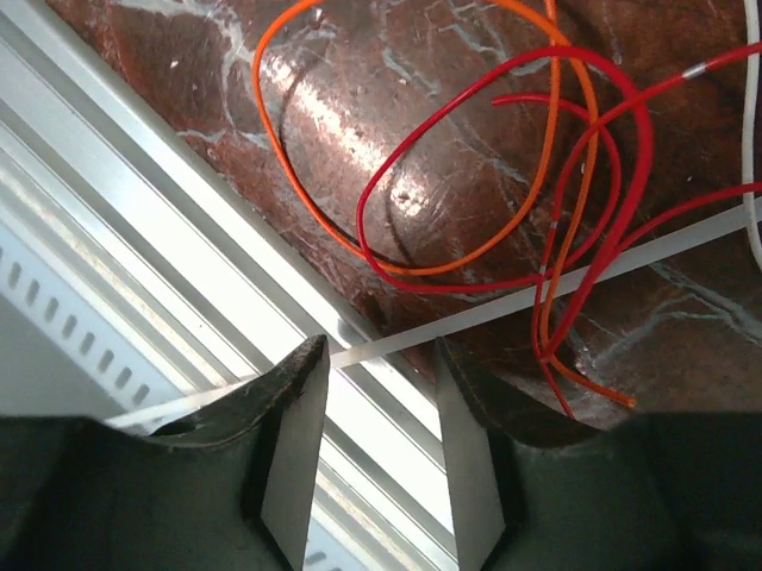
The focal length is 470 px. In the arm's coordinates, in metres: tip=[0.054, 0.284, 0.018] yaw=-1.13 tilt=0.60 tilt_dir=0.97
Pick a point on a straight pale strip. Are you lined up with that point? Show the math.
Straight pale strip: pixel (731, 220)
Going straight down, the gripper lands at: (379, 330)
Offset right in the image ≈ 0.093 m
Offset up in the image ≈ 0.045 m
Image right, in the arm's axes = (cos(yaw), sin(yaw)) = (cos(-1.13), sin(-1.13)) = (0.427, -0.904)
Image up, in the arm's axes = (-sin(yaw), cos(yaw)) = (0.904, 0.427)
Move = offset right × image right + offset up × image up = 0.093 × (0.427, -0.904) + 0.045 × (0.904, 0.427) = (0.080, -0.065) m
Target = tip + move = (0.054, 0.284) + (0.080, -0.065) = (0.134, 0.219) m
Distance to move = √(0.080² + (-0.065)²) = 0.103 m
Lined up (within 0.02 m)? 0.103 ≥ 0.02, so no
